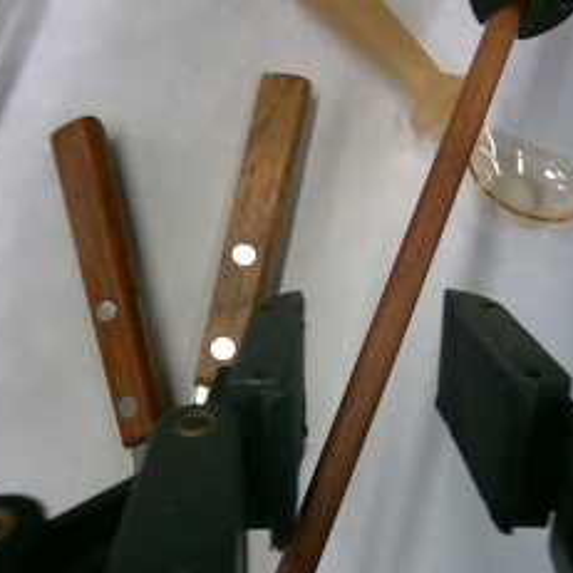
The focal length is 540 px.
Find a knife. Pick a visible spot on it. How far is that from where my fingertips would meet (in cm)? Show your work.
Where the fingertips would meet: at (375, 334), depth ≈ 11.4 cm
Knife: at (259, 224), depth ≈ 15.2 cm
Ahead = object depth - fingertip depth = 15.2 - 11.4 = 3.8 cm
Right of the fingertips ≈ -2.9 cm
Down from the fingertips ≈ -2.8 cm
Total distance = sqrt(ahead^2 + right^2 + down^2) = sqrt(3.8^2 + (-2.9)^2 + (-2.8)^2) = 5.5 cm
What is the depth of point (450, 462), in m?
0.147
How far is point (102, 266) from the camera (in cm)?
14.9
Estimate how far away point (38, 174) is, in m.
0.169
